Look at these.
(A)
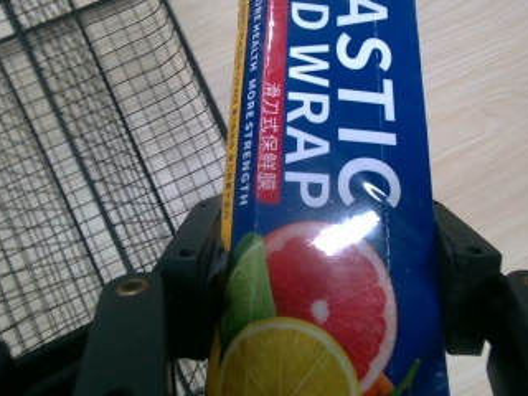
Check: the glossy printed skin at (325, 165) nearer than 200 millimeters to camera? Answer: yes
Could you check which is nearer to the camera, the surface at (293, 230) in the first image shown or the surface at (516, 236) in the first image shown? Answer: surface at (293, 230) in the first image shown
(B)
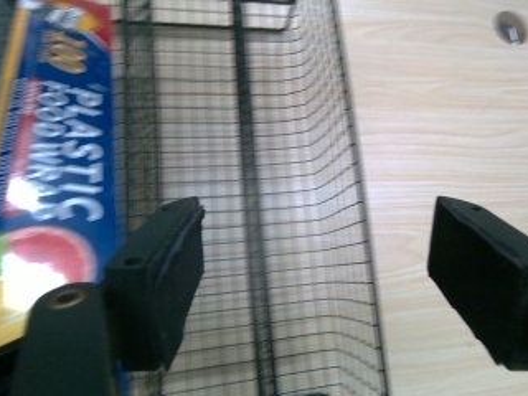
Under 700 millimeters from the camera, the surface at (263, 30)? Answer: yes
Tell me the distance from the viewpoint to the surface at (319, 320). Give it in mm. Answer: 323
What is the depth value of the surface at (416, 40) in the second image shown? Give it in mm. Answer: 403
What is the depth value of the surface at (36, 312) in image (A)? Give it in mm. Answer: 317
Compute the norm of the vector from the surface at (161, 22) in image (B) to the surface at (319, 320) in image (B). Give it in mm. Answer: 322
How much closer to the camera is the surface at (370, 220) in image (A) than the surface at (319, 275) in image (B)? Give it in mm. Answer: 250
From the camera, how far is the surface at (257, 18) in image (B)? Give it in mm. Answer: 371
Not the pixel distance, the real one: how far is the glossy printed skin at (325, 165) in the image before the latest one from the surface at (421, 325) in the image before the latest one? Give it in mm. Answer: 41
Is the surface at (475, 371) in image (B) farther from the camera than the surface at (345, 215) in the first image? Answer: yes
